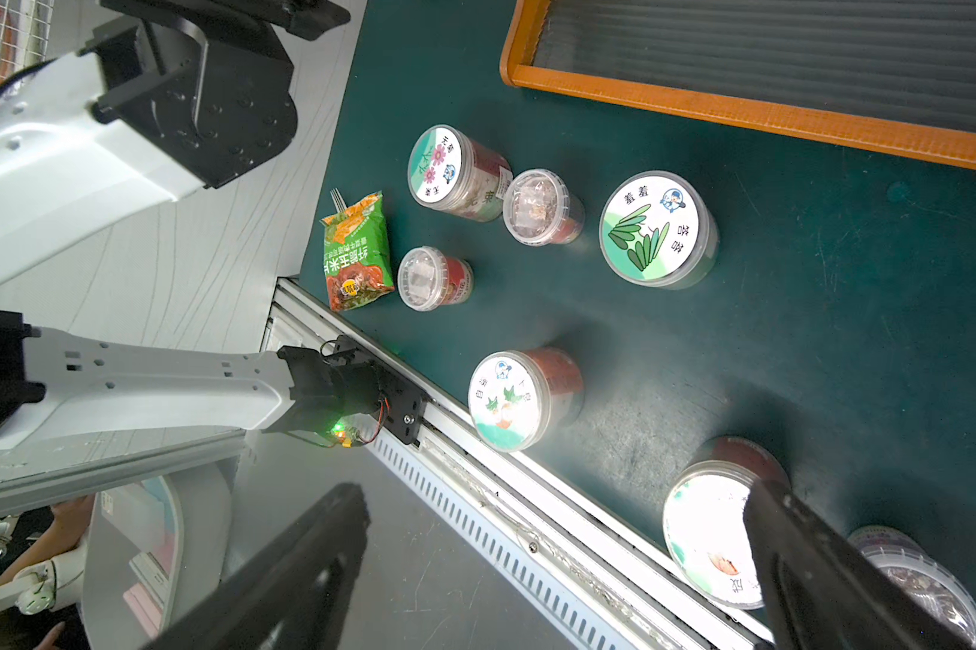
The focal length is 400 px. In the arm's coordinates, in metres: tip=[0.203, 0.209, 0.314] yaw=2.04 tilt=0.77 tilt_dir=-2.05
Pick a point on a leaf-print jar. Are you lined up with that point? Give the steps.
Leaf-print jar: at (657, 224)
Spot straight below the gripper: (721, 387)
Offset right in the image ≈ -0.030 m
Offset up in the image ≈ 0.120 m
Image right, in the arm's axes = (cos(yaw), sin(yaw)) = (cos(2.04), sin(2.04)) = (-0.452, 0.892)
Image up, in the arm's axes = (-sin(yaw), cos(yaw)) = (-0.892, -0.452)
Move = offset right × image right + offset up × image up = -0.030 × (-0.452, 0.892) + 0.120 × (-0.892, -0.452) = (-0.093, -0.081) m
Goal = tip + move = (0.203, 0.209) + (-0.093, -0.081) = (0.110, 0.128) m
Length of the move = √((-0.093)² + (-0.081)²) = 0.123 m
Lined up (within 0.02 m)? 0.123 ≥ 0.02, so no
